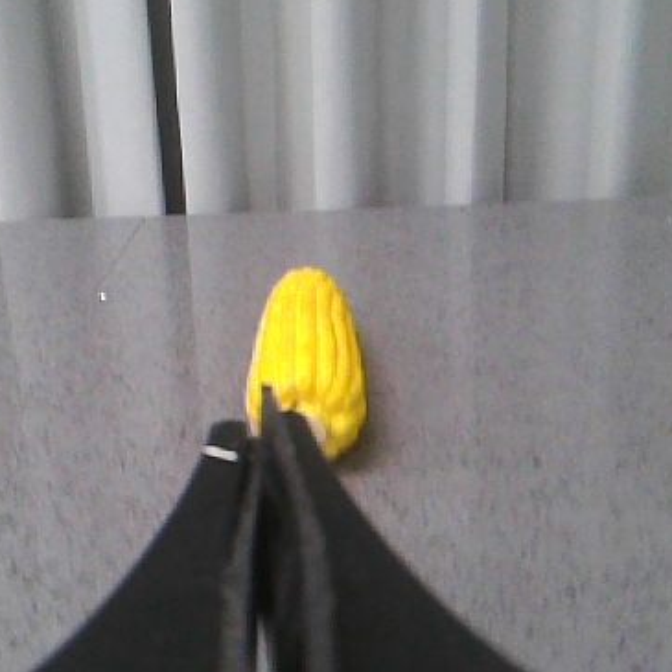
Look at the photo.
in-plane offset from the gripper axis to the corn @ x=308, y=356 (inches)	right by 0.8; down by 4.3
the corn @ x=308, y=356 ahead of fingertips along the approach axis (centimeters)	24.4
